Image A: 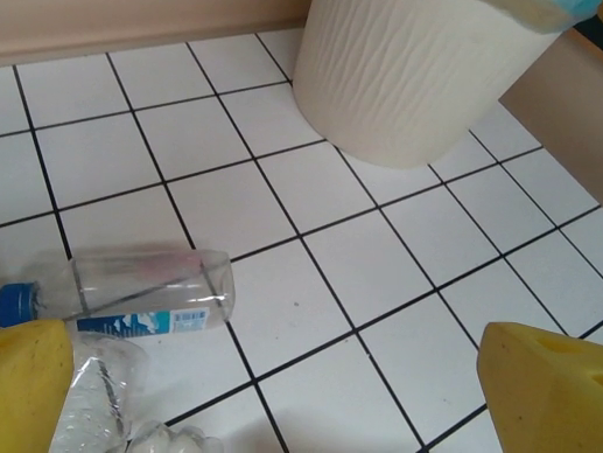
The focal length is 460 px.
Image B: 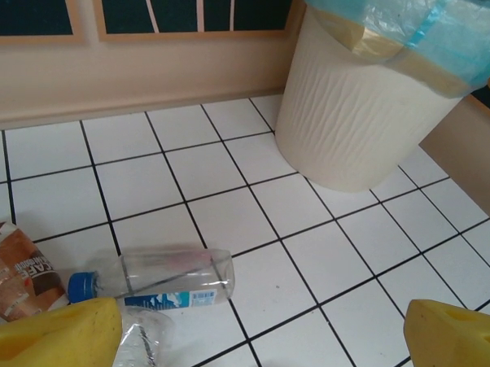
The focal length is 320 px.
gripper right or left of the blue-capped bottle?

right

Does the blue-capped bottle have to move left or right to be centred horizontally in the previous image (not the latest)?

right

